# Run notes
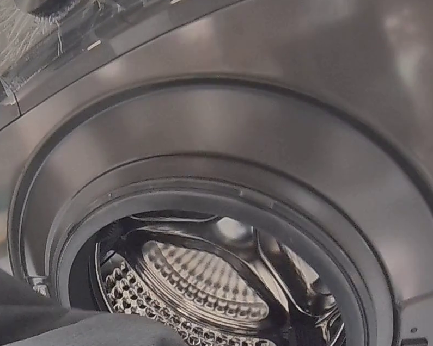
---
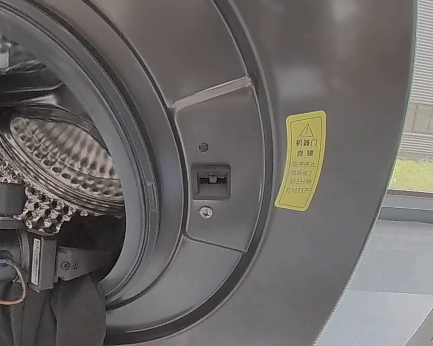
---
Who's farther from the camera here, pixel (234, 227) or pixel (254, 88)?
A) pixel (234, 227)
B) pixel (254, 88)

A) pixel (234, 227)

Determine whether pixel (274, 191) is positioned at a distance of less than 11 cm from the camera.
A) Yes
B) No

B) No

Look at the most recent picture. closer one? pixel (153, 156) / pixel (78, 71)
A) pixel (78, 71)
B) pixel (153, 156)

A) pixel (78, 71)

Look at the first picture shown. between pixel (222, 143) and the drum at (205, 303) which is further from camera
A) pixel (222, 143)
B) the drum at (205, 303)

B) the drum at (205, 303)

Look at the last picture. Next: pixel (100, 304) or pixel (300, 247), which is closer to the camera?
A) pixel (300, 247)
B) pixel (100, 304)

A) pixel (300, 247)

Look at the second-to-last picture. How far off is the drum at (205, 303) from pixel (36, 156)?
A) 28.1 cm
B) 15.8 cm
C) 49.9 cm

C) 49.9 cm

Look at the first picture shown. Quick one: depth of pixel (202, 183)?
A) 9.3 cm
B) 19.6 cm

B) 19.6 cm

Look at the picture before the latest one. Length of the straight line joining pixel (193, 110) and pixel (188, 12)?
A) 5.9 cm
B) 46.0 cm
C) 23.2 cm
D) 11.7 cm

A) 5.9 cm

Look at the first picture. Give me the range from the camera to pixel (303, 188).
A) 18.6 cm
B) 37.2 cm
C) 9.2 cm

A) 18.6 cm

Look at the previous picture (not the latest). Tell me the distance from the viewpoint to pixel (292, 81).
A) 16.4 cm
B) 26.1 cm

A) 16.4 cm

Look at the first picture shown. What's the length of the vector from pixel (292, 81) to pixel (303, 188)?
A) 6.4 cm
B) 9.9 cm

A) 6.4 cm

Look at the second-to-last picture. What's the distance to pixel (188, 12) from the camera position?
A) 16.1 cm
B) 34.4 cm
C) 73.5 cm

A) 16.1 cm

